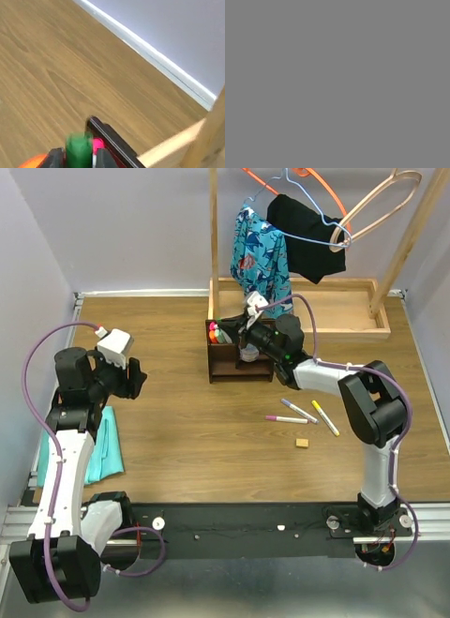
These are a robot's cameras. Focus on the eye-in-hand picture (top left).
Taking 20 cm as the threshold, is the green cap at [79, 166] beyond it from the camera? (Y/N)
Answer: N
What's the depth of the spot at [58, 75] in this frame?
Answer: The depth of the spot at [58, 75] is 46.4 cm.
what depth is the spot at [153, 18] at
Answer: The distance between the camera and the spot at [153, 18] comes out to 53.8 cm.
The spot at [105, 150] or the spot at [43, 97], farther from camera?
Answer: When the spot at [105, 150] and the spot at [43, 97] are compared by camera distance, the farther is the spot at [43, 97].
